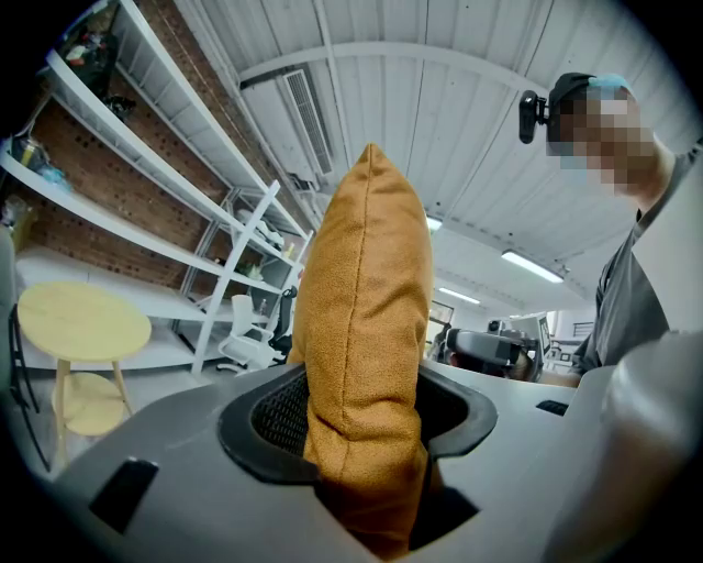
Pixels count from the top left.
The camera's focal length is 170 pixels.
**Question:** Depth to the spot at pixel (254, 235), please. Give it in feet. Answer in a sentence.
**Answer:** The scene depth at the spot at pixel (254, 235) is 4.6 ft.

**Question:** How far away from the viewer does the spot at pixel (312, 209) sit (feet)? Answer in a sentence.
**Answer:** The spot at pixel (312, 209) is at a depth of 9.0 ft.

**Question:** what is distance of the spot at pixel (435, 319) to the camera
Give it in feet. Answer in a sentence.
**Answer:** Along the camera's viewing axis, the spot at pixel (435, 319) is 18.5 ft out.

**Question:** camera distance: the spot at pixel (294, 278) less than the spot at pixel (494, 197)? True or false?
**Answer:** False.

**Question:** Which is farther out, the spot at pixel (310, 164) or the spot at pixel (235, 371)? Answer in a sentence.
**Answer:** Looking at the spot at pixel (310, 164) and the spot at pixel (235, 371), the one further back is the spot at pixel (310, 164).

